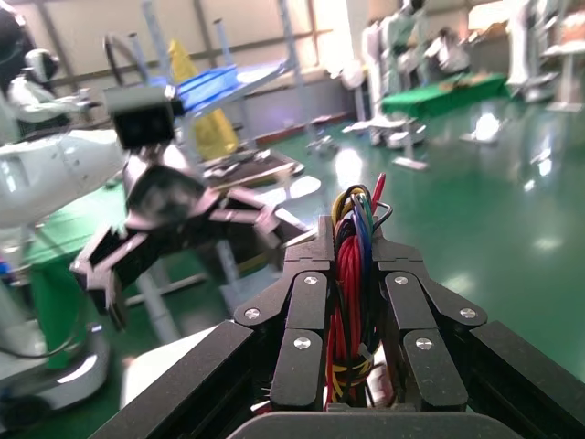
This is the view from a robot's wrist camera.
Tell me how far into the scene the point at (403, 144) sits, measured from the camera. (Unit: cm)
435.4
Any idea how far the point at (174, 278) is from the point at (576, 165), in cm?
316.1
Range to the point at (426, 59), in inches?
166.1
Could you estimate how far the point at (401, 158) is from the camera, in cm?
394.5
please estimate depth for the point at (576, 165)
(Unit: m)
2.977
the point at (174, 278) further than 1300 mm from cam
Yes.
